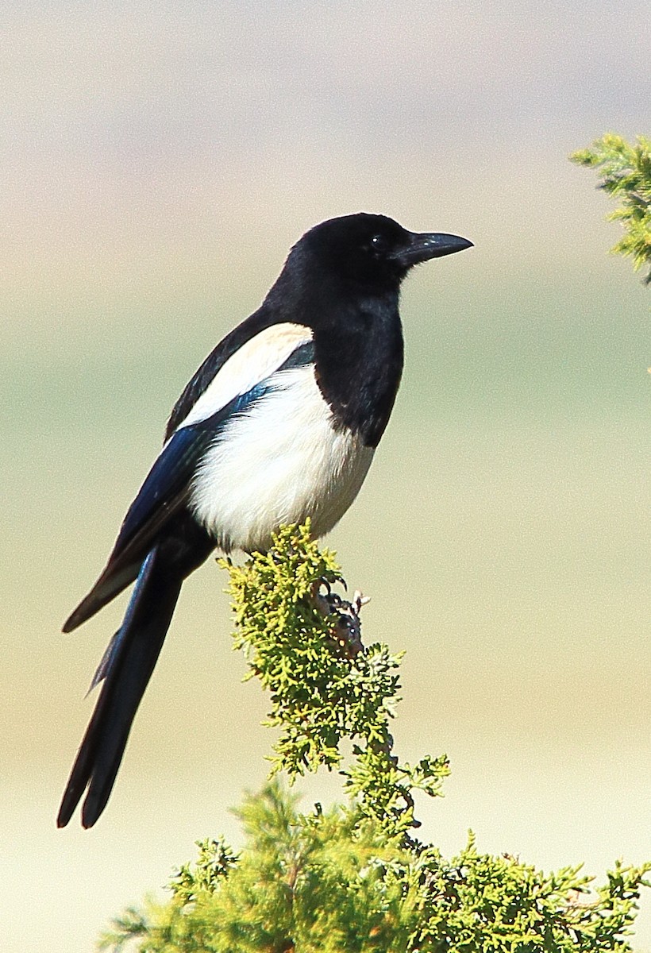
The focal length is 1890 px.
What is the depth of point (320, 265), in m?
1.181
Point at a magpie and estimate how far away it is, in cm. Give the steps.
Position in the image: (252, 451)
Edges: (57, 823), (395, 222)
Span in the image = sqrt((395 - 57)^2 + (823 - 222)^2) = 690 px
Real span: about 41.0 cm
Distance = focal length * real span / span in the image = 1890 * 41.0 / 690 = 112.3 cm
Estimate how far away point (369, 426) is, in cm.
111.1
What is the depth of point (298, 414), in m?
1.105
